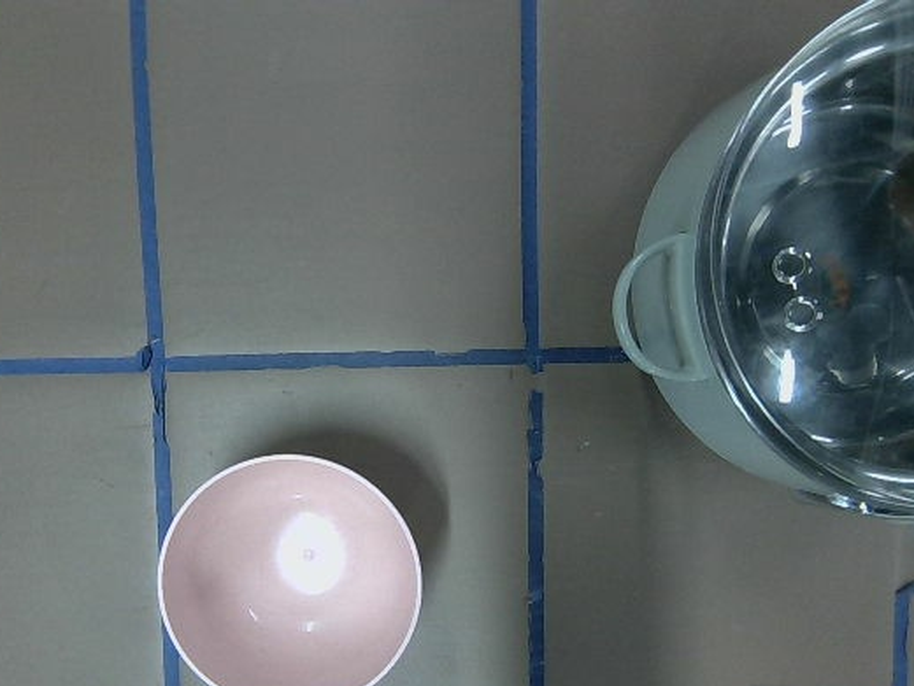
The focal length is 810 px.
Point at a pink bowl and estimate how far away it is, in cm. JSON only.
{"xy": [288, 571], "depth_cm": 52.3}
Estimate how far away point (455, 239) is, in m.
0.510
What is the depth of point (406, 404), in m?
0.519
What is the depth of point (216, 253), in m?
0.510
